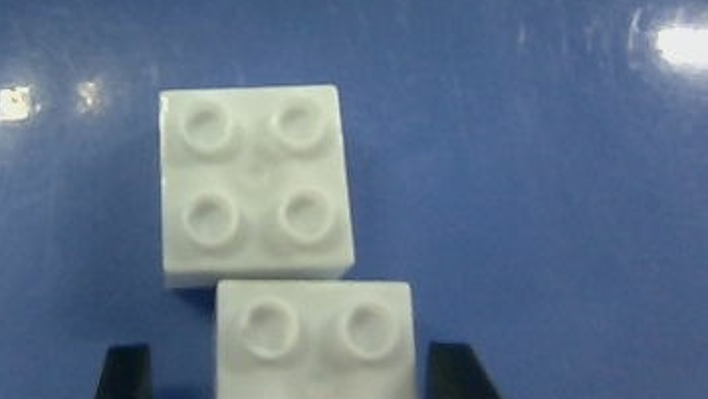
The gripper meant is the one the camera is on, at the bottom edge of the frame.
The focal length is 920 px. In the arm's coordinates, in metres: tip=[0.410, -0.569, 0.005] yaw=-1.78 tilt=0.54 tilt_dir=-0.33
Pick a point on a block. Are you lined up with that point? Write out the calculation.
Block: pixel (316, 354)
Where the gripper would land: (288, 397)
Error right in the picture ~ 0.003 m
Error up in the picture ~ 0.006 m
Picture right, in the arm's axes = (cos(yaw), sin(yaw)) = (cos(-1.78), sin(-1.78)) = (-0.208, -0.978)
Picture up, in the arm's axes = (-sin(yaw), cos(yaw)) = (0.978, -0.208)
Move = error right * picture right + error up * picture up = 0.003 * (-0.208, -0.978) + 0.006 * (0.978, -0.208) = (0.005, -0.004) m
Target = tip + move = (0.410, -0.569) + (0.005, -0.004) = (0.415, -0.573) m
Length of the move = sqrt(0.005**2 + (-0.004)**2) = 0.006 m
Lined up (within 0.02 m)? 0.006 < 0.02, so yes
